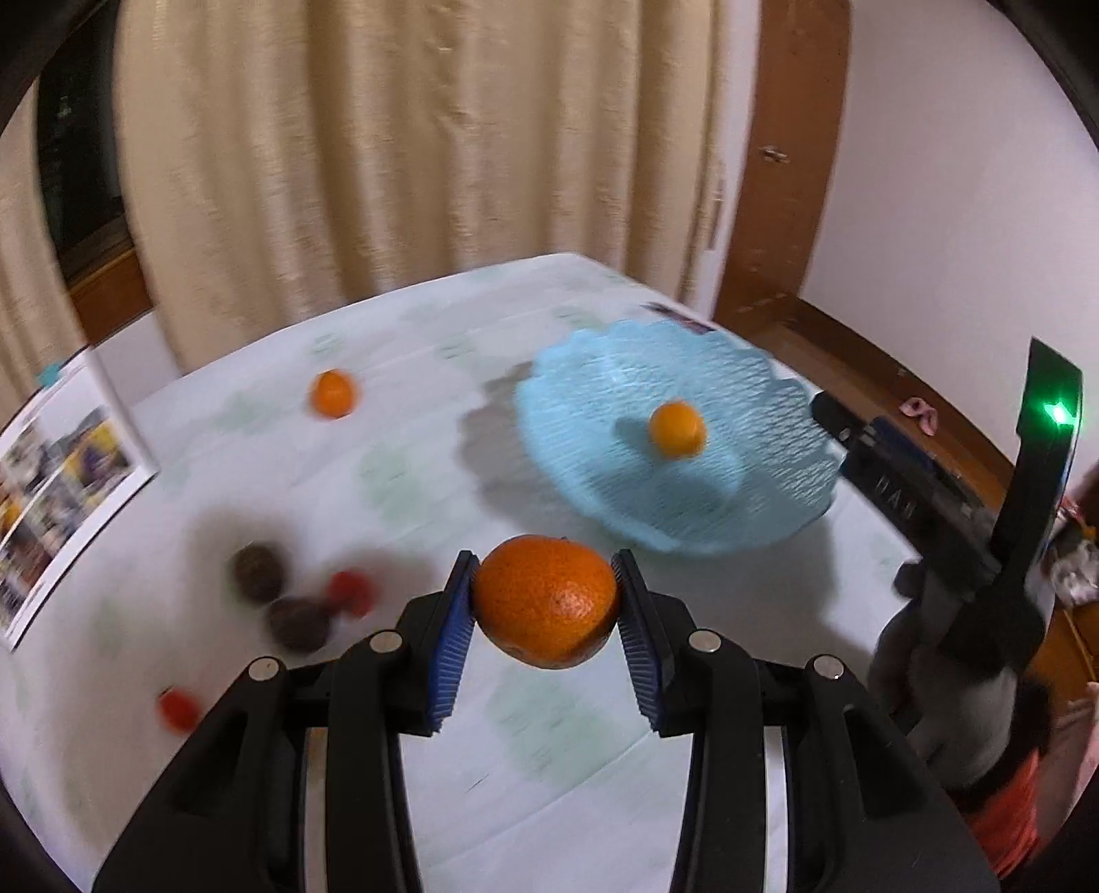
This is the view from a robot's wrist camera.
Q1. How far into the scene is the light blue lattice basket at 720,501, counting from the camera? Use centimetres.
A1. That's 26.6 cm.

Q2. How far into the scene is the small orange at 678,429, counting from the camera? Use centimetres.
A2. That's 27.6 cm.

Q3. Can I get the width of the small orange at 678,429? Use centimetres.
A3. I'd estimate 4.1 cm.

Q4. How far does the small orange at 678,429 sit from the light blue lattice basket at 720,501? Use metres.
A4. About 0.057 m, straight-line.

